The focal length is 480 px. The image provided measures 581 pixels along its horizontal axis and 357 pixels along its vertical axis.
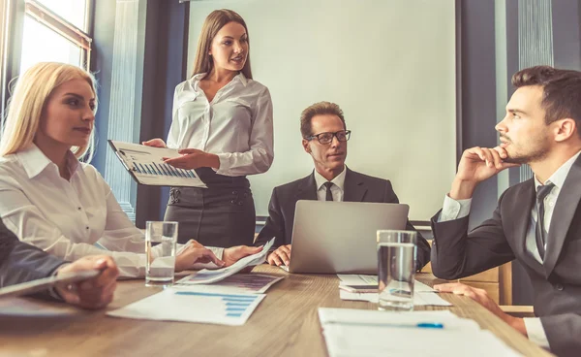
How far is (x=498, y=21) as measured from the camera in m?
2.96

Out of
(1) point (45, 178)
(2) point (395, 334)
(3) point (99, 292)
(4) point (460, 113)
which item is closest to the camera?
(2) point (395, 334)

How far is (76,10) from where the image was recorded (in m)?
2.96

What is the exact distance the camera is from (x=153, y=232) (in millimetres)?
1022

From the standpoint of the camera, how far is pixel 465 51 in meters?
3.01

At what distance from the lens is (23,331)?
61 centimetres

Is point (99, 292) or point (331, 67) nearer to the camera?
point (99, 292)

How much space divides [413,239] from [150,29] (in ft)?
9.11

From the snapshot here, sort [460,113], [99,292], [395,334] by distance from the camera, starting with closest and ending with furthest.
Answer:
[395,334], [99,292], [460,113]

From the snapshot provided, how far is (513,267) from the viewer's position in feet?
9.25

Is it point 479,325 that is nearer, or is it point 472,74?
point 479,325

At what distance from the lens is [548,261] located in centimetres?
133

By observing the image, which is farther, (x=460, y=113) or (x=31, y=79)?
(x=460, y=113)

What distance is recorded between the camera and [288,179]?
3.10 m

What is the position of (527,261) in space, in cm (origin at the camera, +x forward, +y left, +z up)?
(145, -72, -25)

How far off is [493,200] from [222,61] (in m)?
1.89

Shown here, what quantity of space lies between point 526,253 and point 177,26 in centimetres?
271

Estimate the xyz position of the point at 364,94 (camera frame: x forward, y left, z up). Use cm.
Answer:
(307, -48, 54)

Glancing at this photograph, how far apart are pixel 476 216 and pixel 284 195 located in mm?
1444

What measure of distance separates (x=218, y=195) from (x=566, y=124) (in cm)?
131

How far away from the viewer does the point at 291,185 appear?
7.07 feet

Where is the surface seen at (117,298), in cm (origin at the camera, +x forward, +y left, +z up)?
(85, 31, -21)

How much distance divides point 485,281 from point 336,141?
49.6 inches
